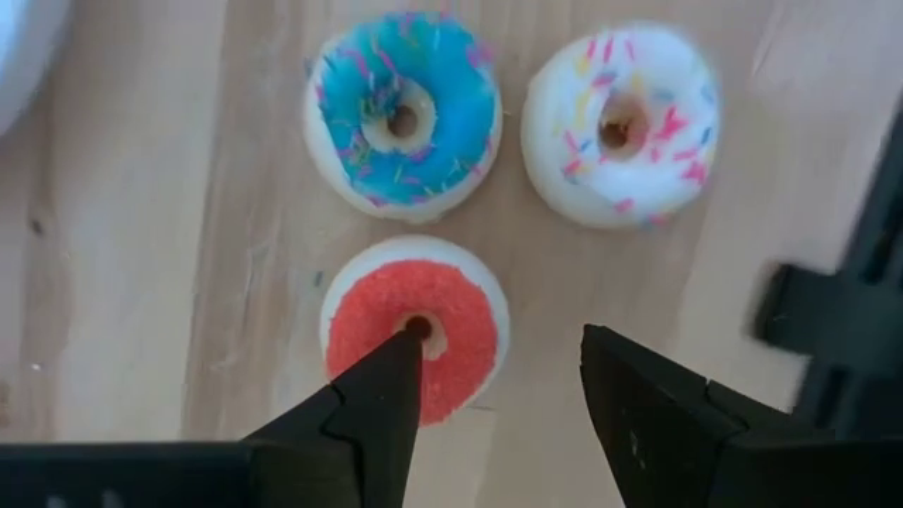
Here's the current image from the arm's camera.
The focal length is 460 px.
Is the tiny red donut at (412, 287)'s center x pixel coordinate greater than the white sprinkled donut at (622, 113)'s?
No.
Putting the white sprinkled donut at (622, 113) into the spot the tiny red donut at (412, 287) currently occupies means moving it which way in the image, left or right?
Left.
